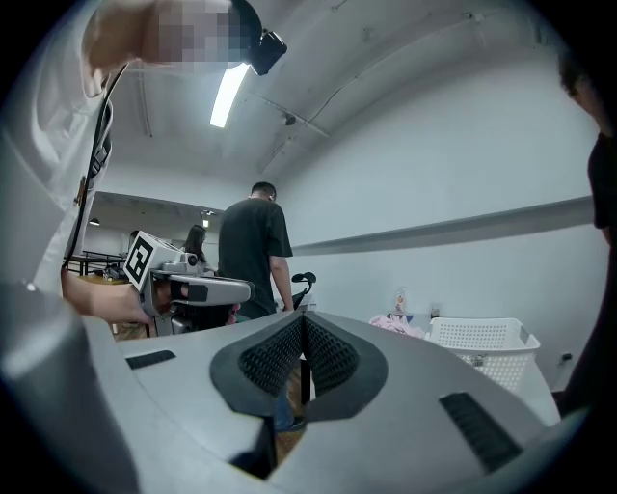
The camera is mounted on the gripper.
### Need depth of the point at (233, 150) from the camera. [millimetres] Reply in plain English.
The distance between the lens and the point at (233, 150) is 2311 millimetres.

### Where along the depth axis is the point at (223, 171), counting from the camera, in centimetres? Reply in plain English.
The z-distance from the camera to the point at (223, 171) is 245.4 centimetres.

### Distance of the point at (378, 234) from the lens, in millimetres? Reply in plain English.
The distance from the camera to the point at (378, 234) is 1305 millimetres.

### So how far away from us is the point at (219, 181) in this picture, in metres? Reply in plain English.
From the viewpoint of this photo, the point at (219, 181) is 2.426 metres away.

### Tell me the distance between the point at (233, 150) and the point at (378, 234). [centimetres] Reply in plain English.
The actual distance between the point at (233, 150) and the point at (378, 234) is close to 287.1 centimetres.

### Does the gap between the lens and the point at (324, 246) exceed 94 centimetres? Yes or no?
yes

